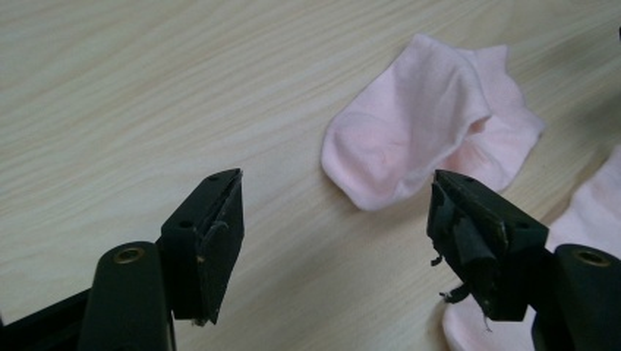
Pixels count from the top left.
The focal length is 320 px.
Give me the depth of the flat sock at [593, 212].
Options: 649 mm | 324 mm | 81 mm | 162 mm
162 mm

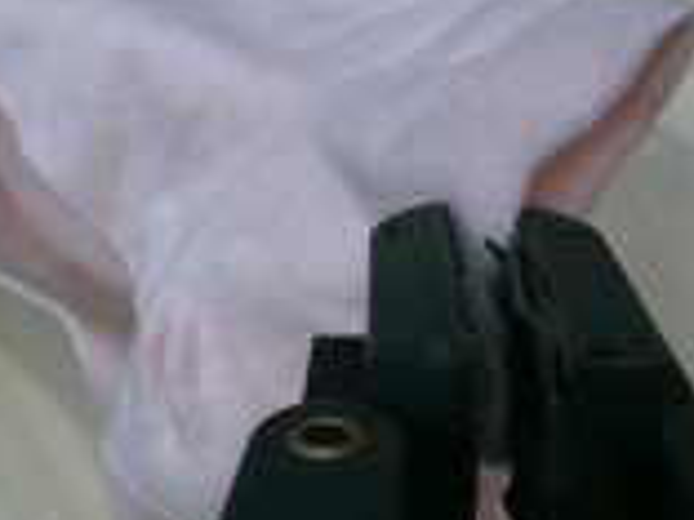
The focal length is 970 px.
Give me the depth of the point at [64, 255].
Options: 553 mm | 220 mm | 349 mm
220 mm

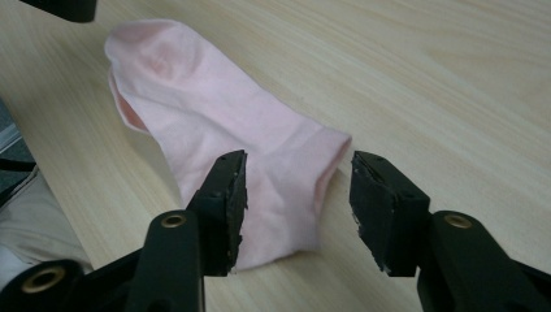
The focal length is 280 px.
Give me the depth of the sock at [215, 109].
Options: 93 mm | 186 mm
186 mm

